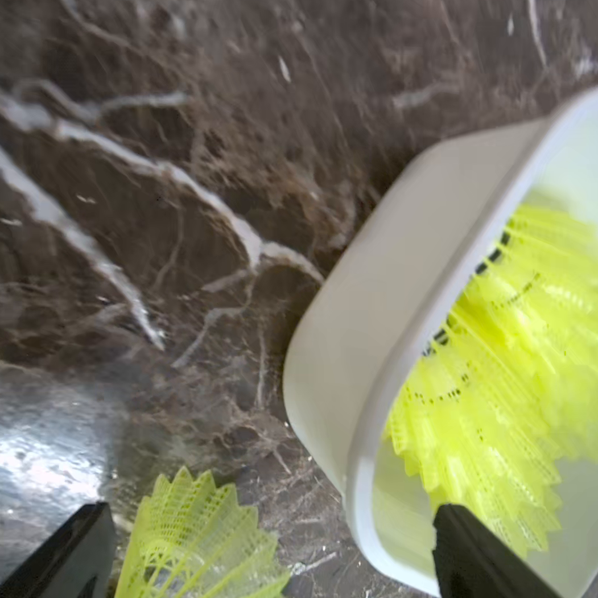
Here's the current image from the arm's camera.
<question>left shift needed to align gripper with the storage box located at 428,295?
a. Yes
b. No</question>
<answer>b</answer>
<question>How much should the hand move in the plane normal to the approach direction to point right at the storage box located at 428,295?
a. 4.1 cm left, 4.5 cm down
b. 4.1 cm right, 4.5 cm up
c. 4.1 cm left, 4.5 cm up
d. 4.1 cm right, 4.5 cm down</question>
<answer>b</answer>
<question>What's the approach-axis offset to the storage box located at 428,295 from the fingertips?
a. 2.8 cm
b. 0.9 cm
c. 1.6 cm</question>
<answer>a</answer>
